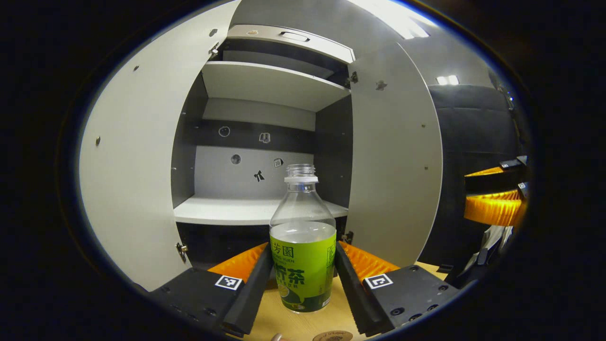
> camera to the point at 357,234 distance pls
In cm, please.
38.0 centimetres
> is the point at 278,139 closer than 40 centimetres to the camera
no
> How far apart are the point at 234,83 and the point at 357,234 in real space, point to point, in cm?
67.1 centimetres
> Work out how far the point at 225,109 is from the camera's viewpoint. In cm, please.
51.1 centimetres
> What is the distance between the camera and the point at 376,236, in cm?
32.1 centimetres
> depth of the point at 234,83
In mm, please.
395 millimetres
